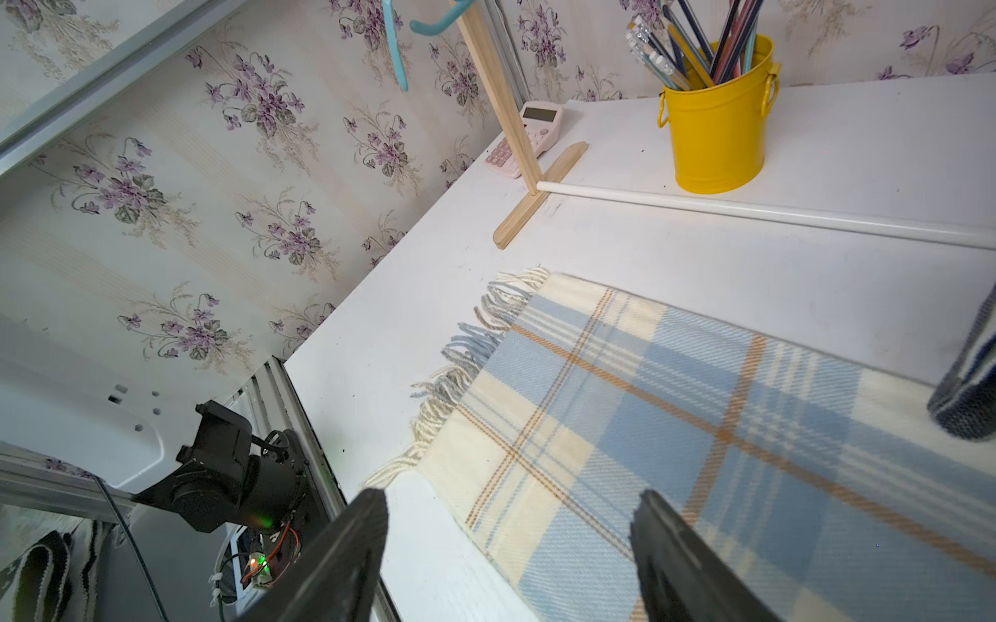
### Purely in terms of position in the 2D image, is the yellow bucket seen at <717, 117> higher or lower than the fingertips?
higher

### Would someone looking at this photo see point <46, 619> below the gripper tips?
yes

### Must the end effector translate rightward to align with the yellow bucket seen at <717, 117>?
yes

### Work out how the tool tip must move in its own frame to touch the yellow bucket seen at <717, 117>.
209 millimeters right, then 92 millimeters up, then 325 millimeters forward

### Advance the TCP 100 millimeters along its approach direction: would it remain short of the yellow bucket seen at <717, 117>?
yes

